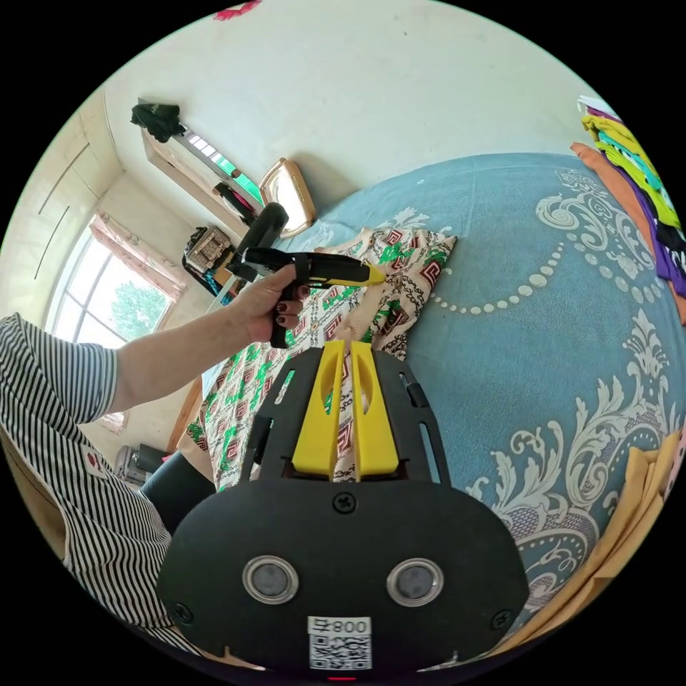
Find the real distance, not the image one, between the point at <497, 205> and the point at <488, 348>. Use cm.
25.4

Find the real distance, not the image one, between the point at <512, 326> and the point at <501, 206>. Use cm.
22.5

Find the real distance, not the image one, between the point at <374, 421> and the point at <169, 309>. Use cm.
331.9

